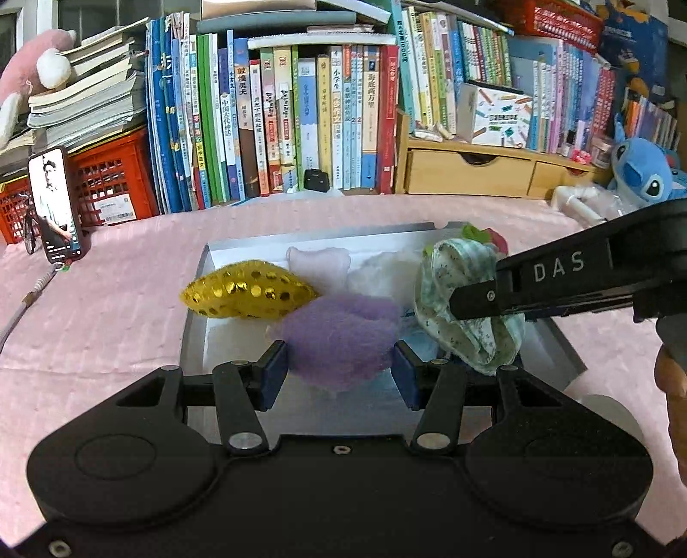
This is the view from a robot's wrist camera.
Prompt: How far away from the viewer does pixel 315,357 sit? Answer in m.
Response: The depth is 0.143m.

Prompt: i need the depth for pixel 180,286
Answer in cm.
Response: Maybe 30.1cm.

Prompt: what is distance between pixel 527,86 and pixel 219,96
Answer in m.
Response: Somewhere around 0.490m.

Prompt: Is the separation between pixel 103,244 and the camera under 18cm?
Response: No

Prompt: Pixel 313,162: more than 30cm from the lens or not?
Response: Yes

